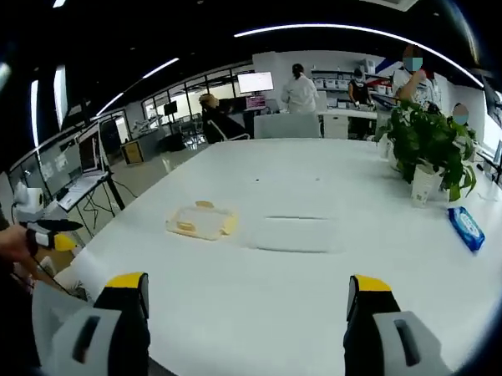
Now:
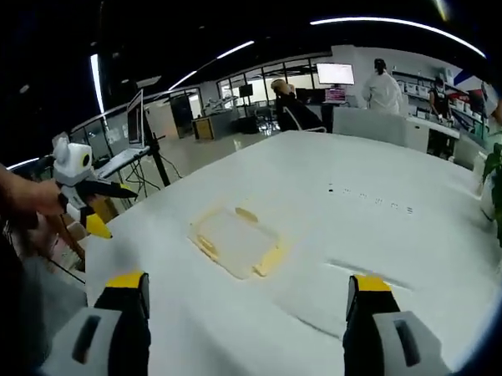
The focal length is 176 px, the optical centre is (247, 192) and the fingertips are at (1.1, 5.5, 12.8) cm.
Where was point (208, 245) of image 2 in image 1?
[187, 226]
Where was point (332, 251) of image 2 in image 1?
[269, 211]
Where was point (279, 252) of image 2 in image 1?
[234, 219]
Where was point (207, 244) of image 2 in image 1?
[186, 226]
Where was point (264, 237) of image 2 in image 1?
[221, 215]
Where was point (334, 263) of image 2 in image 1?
[272, 217]
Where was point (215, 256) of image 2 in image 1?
[192, 232]
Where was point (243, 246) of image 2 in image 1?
[209, 222]
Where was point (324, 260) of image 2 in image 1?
[265, 216]
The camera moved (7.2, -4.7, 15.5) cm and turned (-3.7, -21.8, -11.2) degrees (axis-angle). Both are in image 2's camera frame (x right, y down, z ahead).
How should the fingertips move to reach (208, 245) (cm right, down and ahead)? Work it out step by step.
Match in image 1: (187, 226)
Lens distortion: small
With the camera's turn undone = (187, 226) rotated by (3.7, 21.8, 11.2) degrees = (252, 208)
Parallax in x = 252 − 208 = 44 px
Pixels from centre = 252 − 247 = 5 px
Depth = (focal length × move right − pixels from centre × move ahead) ÷ parallax = (176 × 7.2 − 5 × 15.5) ÷ 44 = (1267.2 − 77.5) ÷ 44 = 1189.7 ÷ 44 = 27.0 cm
Right of the camera ≈ -6.2 cm
Down from the camera ≈ 8.5 cm
Offset = (right, down, depth) − fingertips = (-6.2, 8.5, 27.0) − (1.1, 5.5, 12.8) = (-7.3, 3.0, 14.2) cm
Between the fingers? no
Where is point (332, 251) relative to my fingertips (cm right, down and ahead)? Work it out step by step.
Match in image 1: (269, 211)
Lens distortion: too large to triangulate
Estimated depth ≈ 24.7 cm
Right of the camera ≈ 13.7 cm
Down from the camera ≈ 9.6 cm
Offset = (right, down, depth) − fingertips = (13.7, 9.6, 24.7) − (1.1, 5.5, 12.8) = (12.6, 4.1, 11.9) cm
Between the fingers? no
